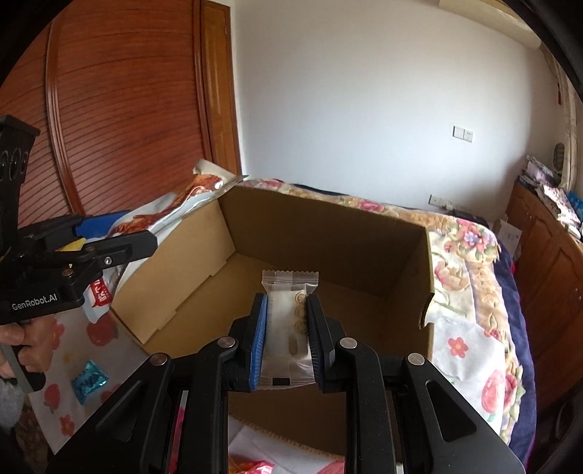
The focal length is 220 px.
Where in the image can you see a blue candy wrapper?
[88, 380]

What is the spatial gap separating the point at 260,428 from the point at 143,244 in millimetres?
194

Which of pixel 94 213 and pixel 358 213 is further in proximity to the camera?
pixel 94 213

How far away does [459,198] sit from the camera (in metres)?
1.408

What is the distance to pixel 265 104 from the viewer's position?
171.3 cm

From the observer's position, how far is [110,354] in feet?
0.681

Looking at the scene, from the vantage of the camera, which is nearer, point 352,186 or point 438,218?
point 438,218

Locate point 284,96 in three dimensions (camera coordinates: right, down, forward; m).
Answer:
(-0.010, -1.215, 1.606)

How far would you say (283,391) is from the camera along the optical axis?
0.636ft

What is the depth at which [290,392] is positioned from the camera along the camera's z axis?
0.633ft

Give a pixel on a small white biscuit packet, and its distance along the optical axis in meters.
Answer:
[290, 321], 0.102 meters

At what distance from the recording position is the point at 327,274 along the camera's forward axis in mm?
316

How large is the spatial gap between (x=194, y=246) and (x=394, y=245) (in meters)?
0.270

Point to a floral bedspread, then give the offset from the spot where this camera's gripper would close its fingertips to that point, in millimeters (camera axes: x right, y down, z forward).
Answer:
(469, 255), offset (775, 22, 582)

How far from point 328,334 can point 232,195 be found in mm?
285

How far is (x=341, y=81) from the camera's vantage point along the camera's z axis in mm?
1348

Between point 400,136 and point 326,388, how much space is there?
1.799 metres

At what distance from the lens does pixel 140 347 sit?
0.221 metres

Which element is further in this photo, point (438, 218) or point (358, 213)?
point (438, 218)

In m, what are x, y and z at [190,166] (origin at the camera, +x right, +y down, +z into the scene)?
(-0.444, -0.351, 0.951)

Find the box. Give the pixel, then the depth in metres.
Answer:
(328, 233), 0.281 metres
